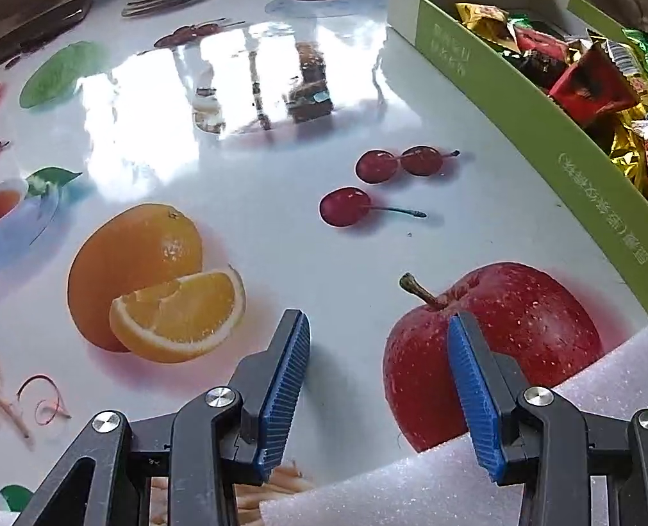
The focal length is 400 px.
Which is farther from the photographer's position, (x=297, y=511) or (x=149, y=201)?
(x=149, y=201)

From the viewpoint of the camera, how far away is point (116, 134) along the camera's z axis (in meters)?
0.188

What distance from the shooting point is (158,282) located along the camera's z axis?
0.143 metres

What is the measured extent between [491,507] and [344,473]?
0.046m

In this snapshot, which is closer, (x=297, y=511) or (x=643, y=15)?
(x=297, y=511)

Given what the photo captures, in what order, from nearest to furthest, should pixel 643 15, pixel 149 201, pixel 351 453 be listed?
1. pixel 351 453
2. pixel 149 201
3. pixel 643 15

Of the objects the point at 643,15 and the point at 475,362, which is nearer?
the point at 475,362

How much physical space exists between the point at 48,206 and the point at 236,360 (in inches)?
5.23

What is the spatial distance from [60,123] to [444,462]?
26.7 cm

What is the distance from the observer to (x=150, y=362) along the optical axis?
12.8cm

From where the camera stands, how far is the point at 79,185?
6.73 inches

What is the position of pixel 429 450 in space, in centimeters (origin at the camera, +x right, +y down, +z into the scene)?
(3.0, 5.7, 10.6)

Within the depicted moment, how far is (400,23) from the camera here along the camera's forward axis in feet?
0.702

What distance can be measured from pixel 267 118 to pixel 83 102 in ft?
0.454

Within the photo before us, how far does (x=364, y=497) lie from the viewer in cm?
9.9

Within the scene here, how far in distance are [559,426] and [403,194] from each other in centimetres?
11.4

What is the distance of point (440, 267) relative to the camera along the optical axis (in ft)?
0.463

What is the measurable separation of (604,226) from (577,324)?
44 mm

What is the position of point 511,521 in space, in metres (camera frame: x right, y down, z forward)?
(0.053, 0.081, 0.091)

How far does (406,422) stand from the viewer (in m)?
0.116

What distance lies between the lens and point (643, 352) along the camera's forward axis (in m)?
0.110

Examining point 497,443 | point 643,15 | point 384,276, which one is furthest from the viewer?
point 643,15

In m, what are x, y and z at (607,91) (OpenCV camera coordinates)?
(0.135, -0.081, 0.140)
